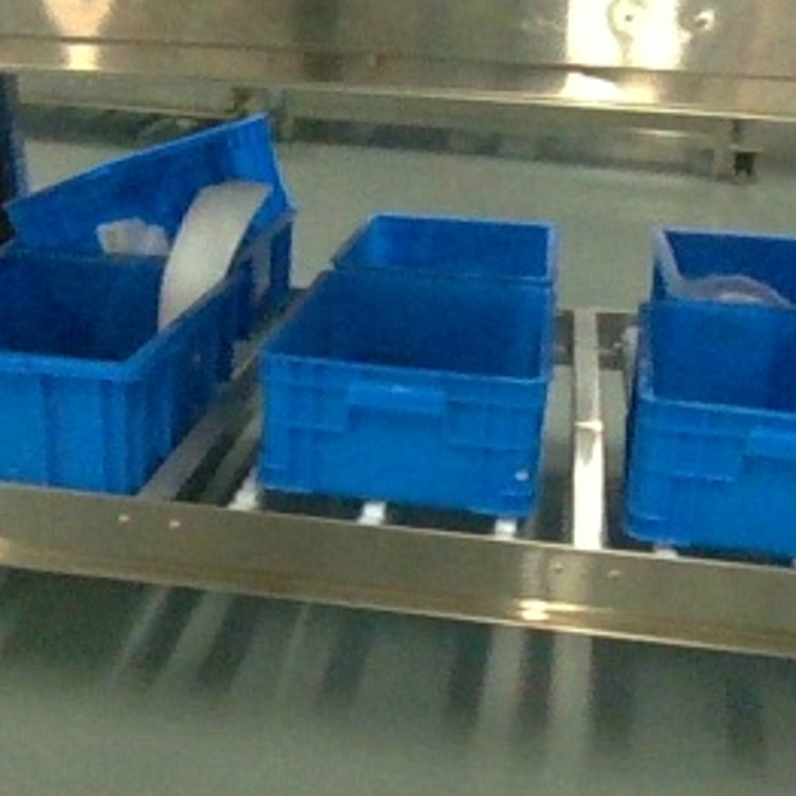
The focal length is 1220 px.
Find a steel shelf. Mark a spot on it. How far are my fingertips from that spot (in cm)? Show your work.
Where the fingertips would meet: pixel (457, 777), depth ≈ 10.1 cm
Steel shelf: pixel (569, 584), depth ≈ 125.9 cm
Ahead = object depth - fingertip depth = 125.9 - 10.1 = 115.8 cm
Right of the fingertips ≈ 21.9 cm
Down from the fingertips ≈ 6.3 cm
Total distance = √(ahead² + right² + down²) = √(115.8² + 21.9² + 6.3²) = 118.0 cm
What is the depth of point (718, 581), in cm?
123.2
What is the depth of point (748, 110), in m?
0.97
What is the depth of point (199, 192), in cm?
173.2
